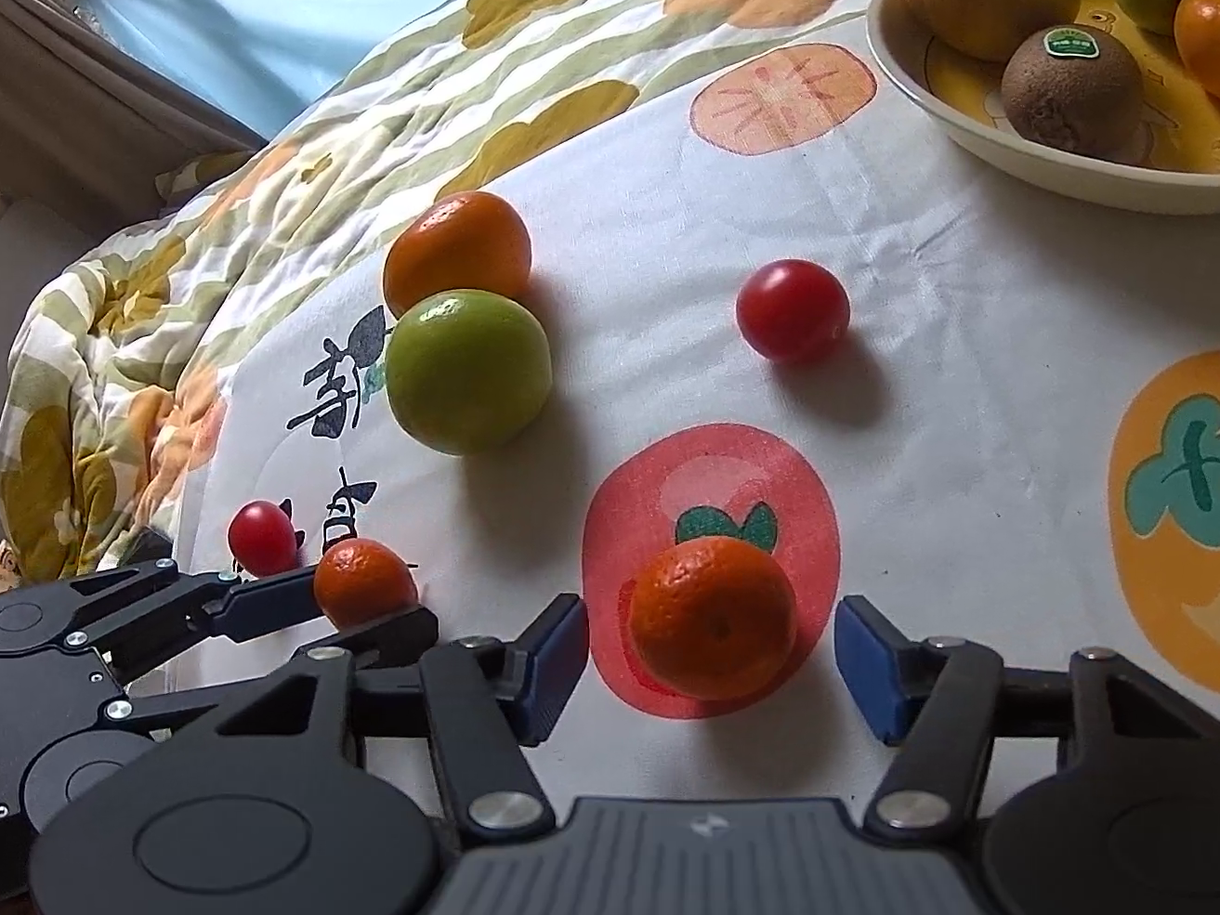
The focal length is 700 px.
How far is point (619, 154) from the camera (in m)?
0.299
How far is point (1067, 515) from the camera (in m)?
0.161
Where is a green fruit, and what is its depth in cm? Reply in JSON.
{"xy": [467, 371], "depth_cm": 20.8}
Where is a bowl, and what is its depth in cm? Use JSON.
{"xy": [1200, 153], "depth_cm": 18.5}
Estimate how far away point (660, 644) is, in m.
0.154
